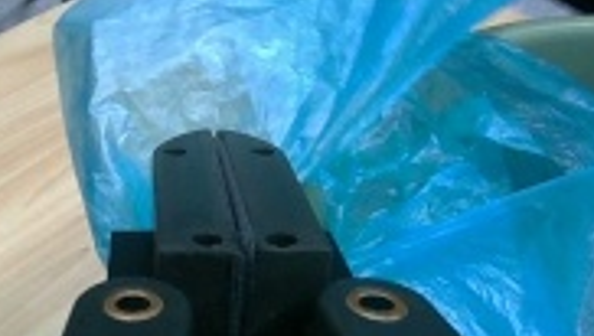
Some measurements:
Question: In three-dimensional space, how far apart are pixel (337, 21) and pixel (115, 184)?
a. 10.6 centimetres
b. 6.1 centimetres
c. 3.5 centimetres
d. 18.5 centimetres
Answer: b

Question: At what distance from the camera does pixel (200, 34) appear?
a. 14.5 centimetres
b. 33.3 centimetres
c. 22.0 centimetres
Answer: a

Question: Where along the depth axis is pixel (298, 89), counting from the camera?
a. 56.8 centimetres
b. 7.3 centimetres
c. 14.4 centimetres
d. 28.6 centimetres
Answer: c

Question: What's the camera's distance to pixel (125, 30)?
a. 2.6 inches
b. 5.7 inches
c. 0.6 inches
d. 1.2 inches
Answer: b

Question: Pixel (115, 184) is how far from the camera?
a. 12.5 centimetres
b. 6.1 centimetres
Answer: a

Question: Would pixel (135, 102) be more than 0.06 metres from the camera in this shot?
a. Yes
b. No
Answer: a

